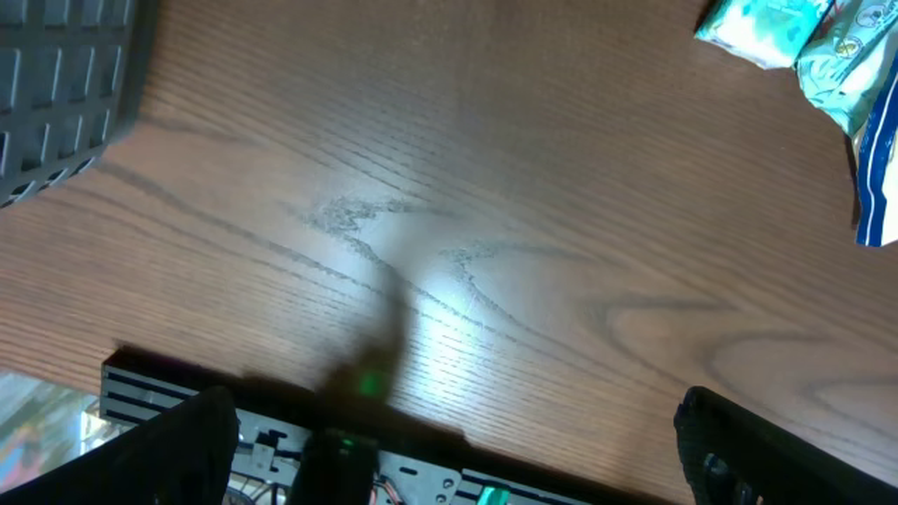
<question>How far left or right, up or down, and forward or back must the fingertips move to reach the snack bag at (x=762, y=28)? Round it. Write numbers in words.</question>
<answer>right: seventeen centimetres, then up: seven centimetres, then forward: twenty centimetres</answer>
